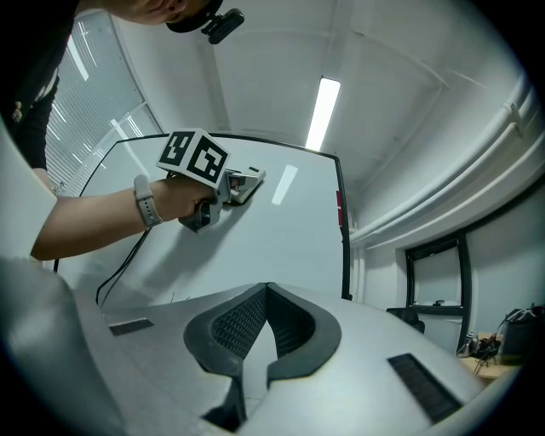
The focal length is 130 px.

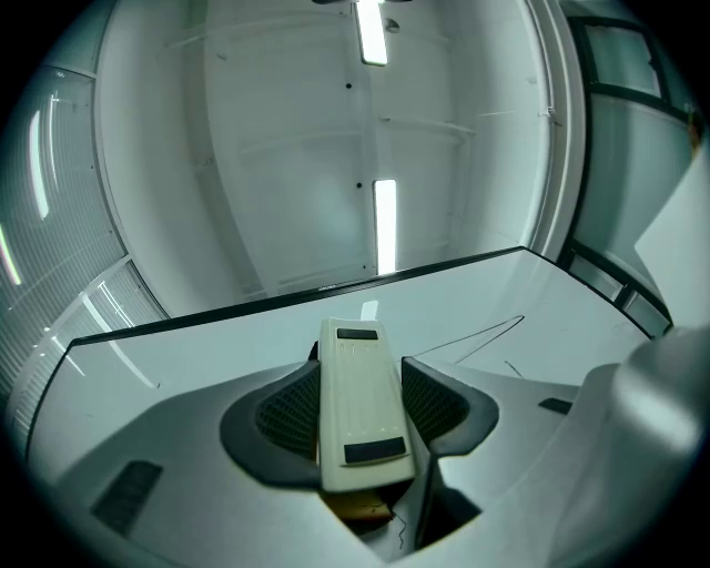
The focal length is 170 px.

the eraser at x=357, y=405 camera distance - 80 mm
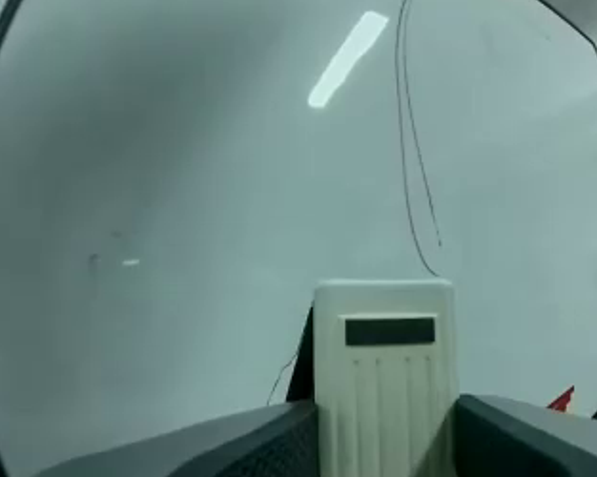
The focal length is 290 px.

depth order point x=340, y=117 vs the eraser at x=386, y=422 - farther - point x=340, y=117
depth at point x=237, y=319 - 202 mm
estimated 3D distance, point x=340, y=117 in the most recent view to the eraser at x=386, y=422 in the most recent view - 240 mm
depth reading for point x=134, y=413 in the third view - 175 mm
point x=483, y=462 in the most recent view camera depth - 57 mm
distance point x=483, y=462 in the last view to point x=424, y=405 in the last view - 27 mm
